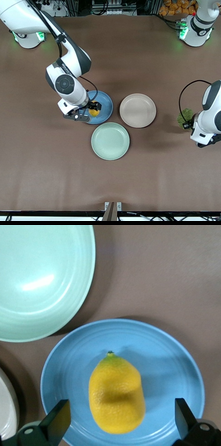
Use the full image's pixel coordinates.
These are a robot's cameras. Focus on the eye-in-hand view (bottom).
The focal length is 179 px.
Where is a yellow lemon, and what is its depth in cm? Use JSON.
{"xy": [117, 393], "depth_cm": 16.8}
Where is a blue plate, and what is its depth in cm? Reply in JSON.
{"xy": [170, 363], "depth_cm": 21.2}
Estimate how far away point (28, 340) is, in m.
0.199
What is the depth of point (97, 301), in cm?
21.2
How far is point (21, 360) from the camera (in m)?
0.240
